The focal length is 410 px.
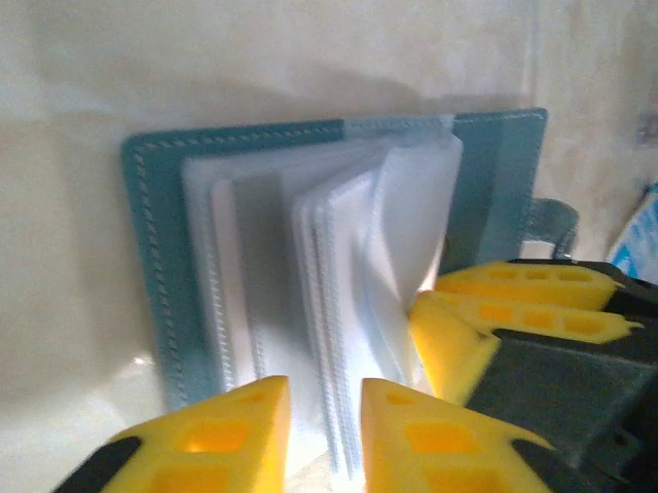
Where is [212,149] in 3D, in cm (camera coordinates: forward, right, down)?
(9.6, -2.6, -2.4)

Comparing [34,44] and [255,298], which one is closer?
[34,44]

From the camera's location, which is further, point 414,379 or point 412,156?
point 414,379

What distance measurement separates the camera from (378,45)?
0.383ft

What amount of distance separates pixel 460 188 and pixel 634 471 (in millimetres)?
99

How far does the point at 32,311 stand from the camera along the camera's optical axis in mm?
84

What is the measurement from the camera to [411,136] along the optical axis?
0.426 ft

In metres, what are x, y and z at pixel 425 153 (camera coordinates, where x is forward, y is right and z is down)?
(0.127, 0.032, -0.030)

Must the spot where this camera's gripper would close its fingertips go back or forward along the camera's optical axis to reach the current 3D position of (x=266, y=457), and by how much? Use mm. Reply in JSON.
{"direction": "back", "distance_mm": 33}

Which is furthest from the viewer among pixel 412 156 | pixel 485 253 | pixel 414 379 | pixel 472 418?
pixel 485 253

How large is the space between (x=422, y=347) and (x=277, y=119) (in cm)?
8.8

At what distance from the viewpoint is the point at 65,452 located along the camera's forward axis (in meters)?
0.096

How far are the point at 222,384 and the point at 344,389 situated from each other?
0.118 ft

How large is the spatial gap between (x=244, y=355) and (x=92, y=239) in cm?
5.2

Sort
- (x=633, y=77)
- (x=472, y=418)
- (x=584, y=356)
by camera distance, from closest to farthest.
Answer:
1. (x=472, y=418)
2. (x=584, y=356)
3. (x=633, y=77)

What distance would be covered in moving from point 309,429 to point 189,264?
3.09 inches

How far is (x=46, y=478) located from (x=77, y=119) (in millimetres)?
83

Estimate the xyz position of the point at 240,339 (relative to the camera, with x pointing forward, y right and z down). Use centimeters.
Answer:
(11.3, -2.3, 2.5)

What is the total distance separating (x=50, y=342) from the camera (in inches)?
3.44

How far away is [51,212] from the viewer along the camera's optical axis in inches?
3.19

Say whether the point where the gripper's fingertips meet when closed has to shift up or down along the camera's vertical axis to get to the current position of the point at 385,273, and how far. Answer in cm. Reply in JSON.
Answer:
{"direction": "up", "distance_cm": 2.7}

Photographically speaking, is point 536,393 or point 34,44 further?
point 536,393

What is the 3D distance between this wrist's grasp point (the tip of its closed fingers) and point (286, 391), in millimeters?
14

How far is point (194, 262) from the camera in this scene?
101 mm

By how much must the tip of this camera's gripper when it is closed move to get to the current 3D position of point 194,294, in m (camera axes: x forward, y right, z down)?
(0.010, -0.034, -0.023)

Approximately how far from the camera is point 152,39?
8.3 centimetres

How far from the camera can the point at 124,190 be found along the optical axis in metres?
0.088
